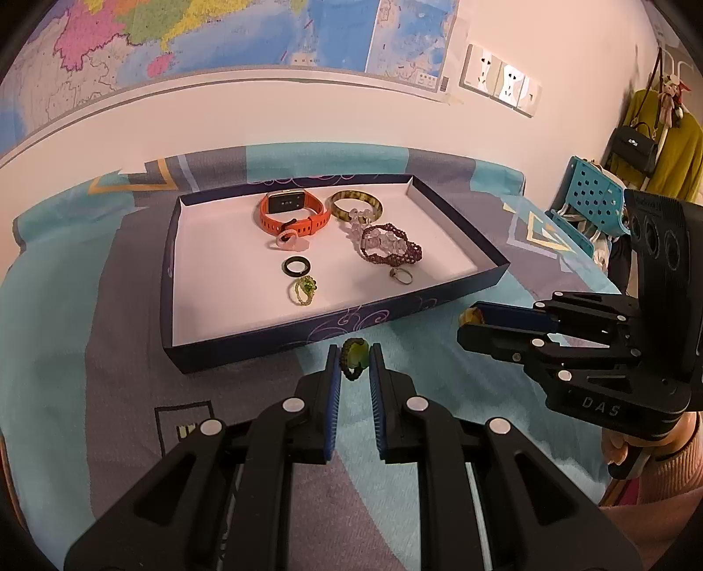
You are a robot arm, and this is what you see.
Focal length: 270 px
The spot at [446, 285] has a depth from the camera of 7.9 in.
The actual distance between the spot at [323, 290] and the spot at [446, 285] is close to 3.8 in.
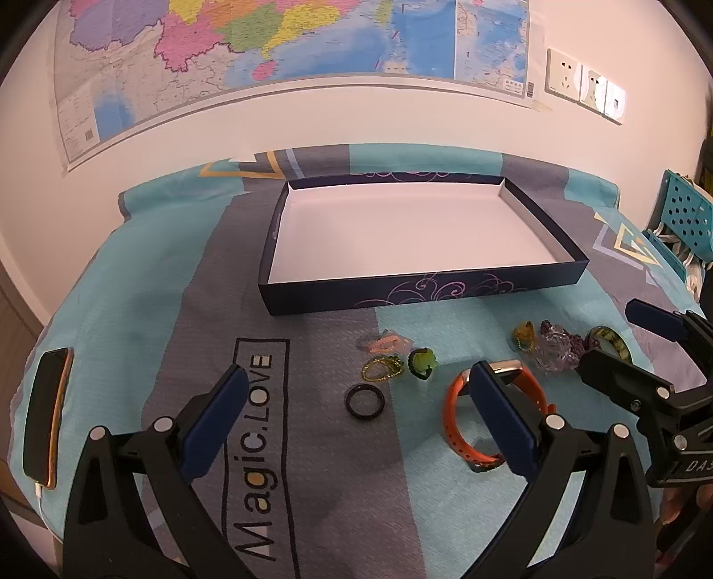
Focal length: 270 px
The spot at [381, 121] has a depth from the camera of 13.9 in.
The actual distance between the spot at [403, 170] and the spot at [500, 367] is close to 13.1 in.
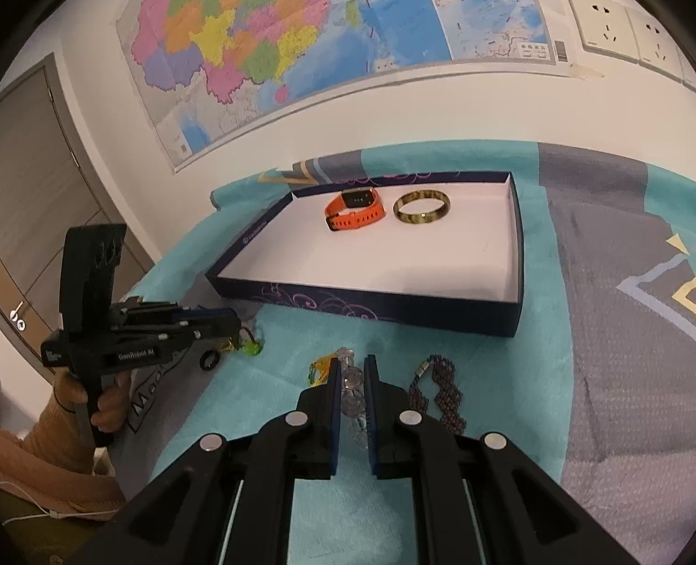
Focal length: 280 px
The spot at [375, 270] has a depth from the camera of 9.2 in.
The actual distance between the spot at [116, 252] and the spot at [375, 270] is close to 9.2 in.
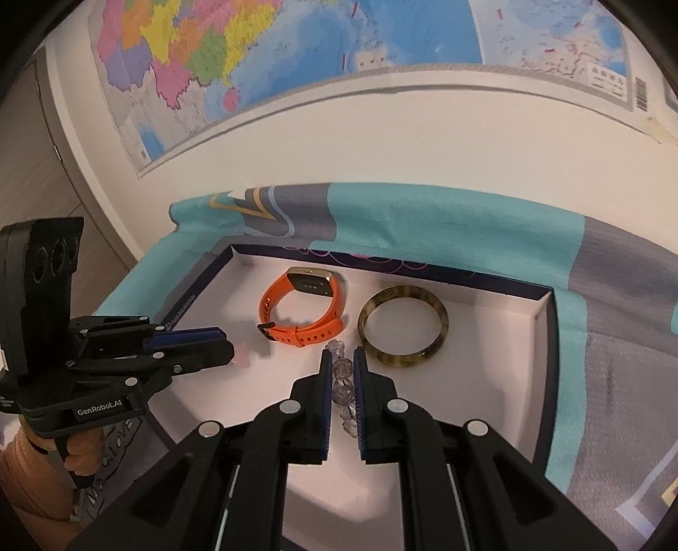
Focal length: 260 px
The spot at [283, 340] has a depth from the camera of 7.2 in.
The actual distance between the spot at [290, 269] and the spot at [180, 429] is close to 6.4 in.
